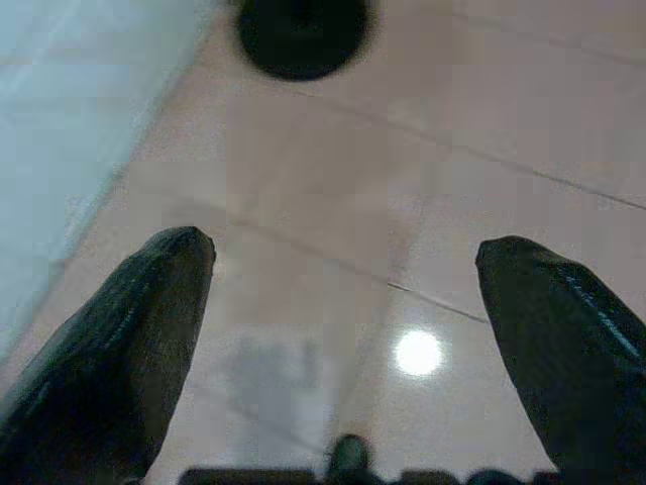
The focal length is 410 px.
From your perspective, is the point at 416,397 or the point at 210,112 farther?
the point at 210,112

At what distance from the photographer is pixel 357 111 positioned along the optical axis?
2.770 ft

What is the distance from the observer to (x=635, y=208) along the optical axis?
0.761 meters

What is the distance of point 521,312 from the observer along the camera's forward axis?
0.083 m

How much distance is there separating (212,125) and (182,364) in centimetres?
84.2

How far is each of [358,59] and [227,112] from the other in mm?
299

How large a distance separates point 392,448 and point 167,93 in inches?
32.31

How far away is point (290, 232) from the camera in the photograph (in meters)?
0.795

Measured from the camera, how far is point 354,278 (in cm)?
75.4

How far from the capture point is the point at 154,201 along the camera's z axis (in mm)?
826

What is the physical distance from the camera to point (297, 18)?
0.871 m

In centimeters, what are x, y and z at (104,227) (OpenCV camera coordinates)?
(-42.8, -1.8, 81.8)

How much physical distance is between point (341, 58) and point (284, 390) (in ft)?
2.187

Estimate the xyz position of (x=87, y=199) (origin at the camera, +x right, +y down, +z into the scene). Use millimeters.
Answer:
(-460, -74, 813)

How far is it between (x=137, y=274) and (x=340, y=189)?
748mm

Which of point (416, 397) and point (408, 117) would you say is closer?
point (416, 397)

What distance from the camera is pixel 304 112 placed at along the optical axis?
0.851 m

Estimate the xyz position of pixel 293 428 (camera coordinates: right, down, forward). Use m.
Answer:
(-0.046, 0.319, 0.685)

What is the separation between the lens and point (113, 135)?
818 millimetres

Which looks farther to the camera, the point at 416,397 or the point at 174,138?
the point at 174,138

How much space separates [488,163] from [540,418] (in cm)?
79.7
